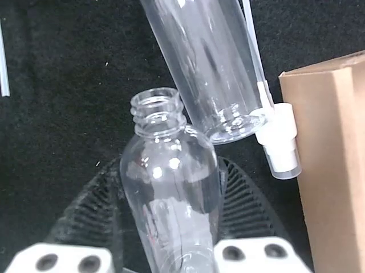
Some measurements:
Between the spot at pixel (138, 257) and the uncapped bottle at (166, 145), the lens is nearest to the uncapped bottle at (166, 145).
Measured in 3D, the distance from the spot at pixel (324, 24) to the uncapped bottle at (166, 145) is 0.116 m.
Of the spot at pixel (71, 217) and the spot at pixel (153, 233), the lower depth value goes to the spot at pixel (71, 217).
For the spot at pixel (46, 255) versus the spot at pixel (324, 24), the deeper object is the spot at pixel (324, 24).
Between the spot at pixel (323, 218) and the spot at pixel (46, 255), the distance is 0.136 m.
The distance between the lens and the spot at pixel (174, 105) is 0.112 m.
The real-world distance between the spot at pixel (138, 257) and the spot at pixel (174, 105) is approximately 0.104 m.
